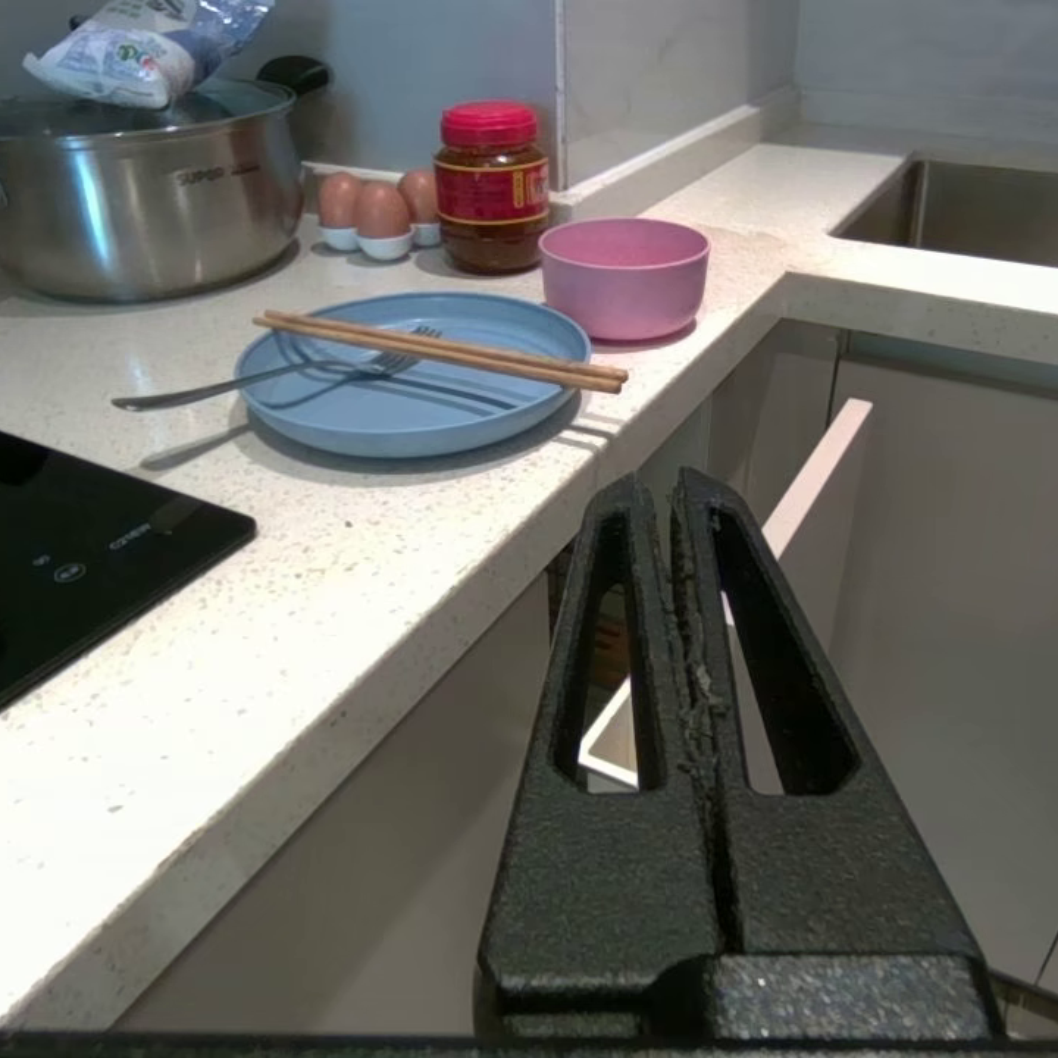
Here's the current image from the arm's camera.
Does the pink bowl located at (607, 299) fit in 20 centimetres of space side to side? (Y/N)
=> Y
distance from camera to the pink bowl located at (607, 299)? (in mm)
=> It's roughly 605 millimetres from the lens.
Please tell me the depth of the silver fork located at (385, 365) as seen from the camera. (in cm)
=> 57.6 centimetres from the camera.
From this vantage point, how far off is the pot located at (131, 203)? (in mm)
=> It's about 633 millimetres away.
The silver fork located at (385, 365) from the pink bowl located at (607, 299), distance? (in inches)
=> Looks like 5.7 inches.
